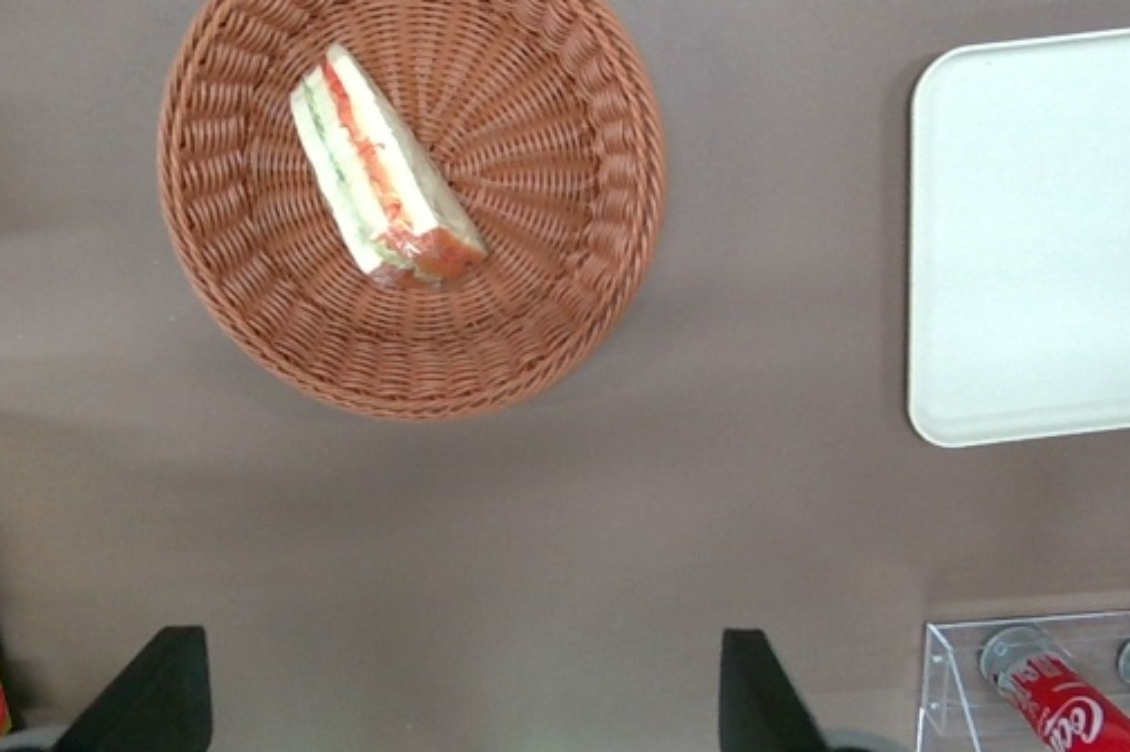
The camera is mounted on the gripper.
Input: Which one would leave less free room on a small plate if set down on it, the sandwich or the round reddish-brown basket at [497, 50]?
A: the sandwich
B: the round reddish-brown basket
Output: B
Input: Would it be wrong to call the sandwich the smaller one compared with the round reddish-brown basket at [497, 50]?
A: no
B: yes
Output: A
